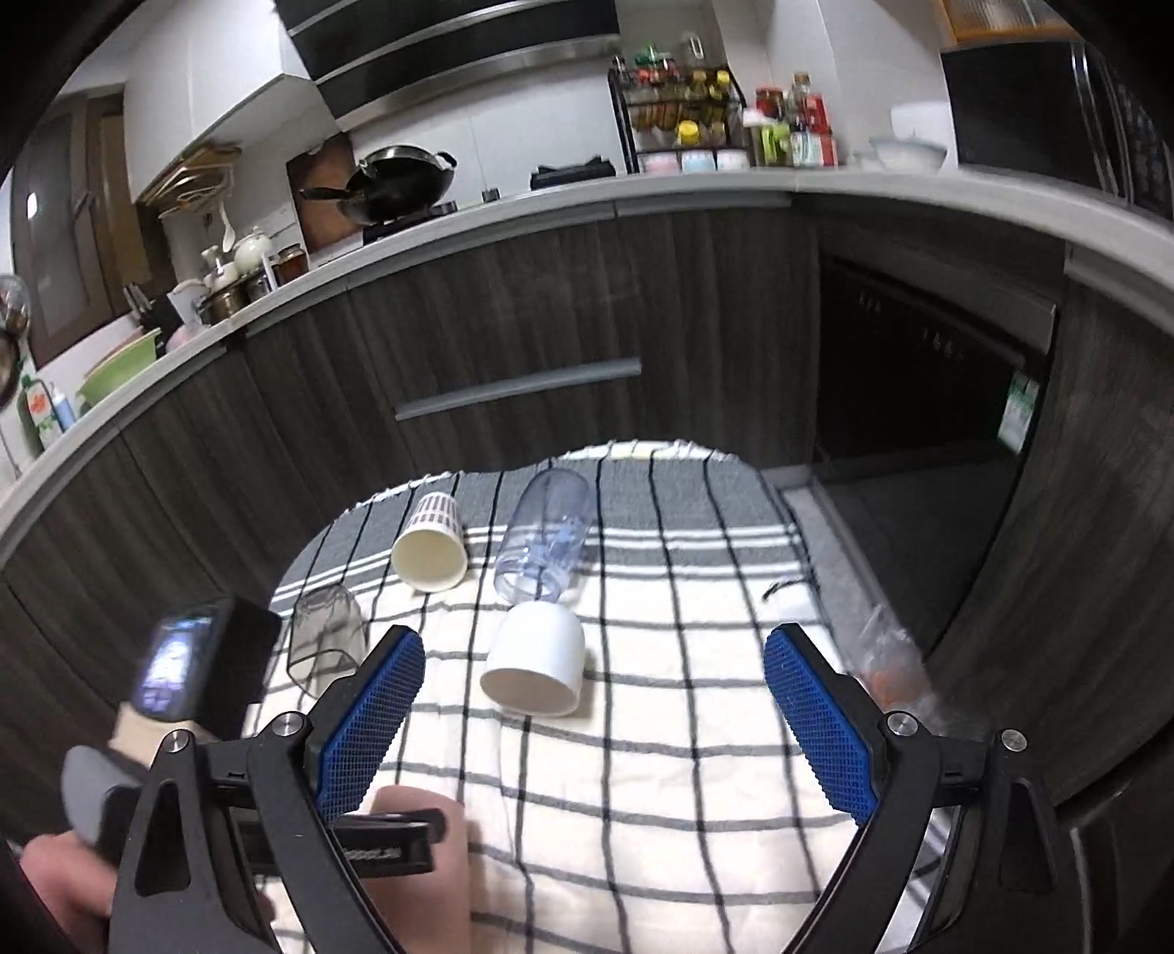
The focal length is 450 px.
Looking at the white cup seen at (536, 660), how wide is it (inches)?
2.5 in
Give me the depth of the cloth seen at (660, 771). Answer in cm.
25.2 cm
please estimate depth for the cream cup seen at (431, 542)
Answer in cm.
39.9 cm
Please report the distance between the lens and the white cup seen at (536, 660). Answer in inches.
10.6 in
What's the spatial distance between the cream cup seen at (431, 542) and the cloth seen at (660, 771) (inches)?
10.9 in
